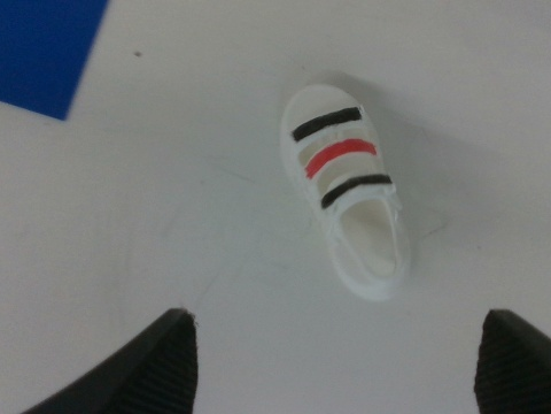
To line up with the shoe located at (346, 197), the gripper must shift right.
